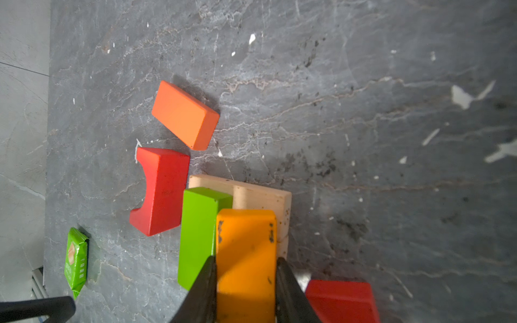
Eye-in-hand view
In camera coordinates, the green bar at <205, 201> has a depth of 10.7 centimetres.
The estimated width of the red-orange block at <184, 115> is 3.1 centimetres.
Measured in 3D, the distance from the green bar at <205, 201> to the red-orange block at <184, 115> is 6.6 centimetres.
